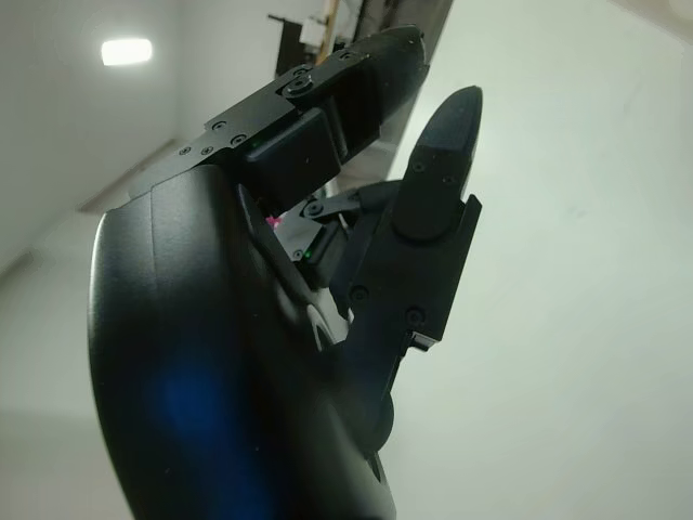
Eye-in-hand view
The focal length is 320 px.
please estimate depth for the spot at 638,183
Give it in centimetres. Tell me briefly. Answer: The spot at 638,183 sits 22.8 centimetres from the camera.
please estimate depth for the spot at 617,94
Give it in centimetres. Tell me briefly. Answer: The spot at 617,94 sits 24.6 centimetres from the camera.
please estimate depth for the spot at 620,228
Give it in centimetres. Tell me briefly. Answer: The spot at 620,228 sits 23.8 centimetres from the camera.
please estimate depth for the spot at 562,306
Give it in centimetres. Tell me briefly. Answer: The spot at 562,306 sits 28.0 centimetres from the camera.
